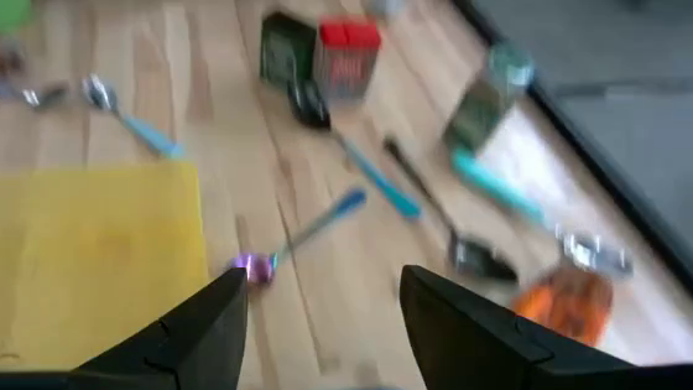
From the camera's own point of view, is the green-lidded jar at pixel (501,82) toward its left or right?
right
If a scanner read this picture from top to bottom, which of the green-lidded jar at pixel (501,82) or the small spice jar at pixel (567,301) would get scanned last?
the small spice jar
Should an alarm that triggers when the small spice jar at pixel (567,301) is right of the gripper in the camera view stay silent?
no
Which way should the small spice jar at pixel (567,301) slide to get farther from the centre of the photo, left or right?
right
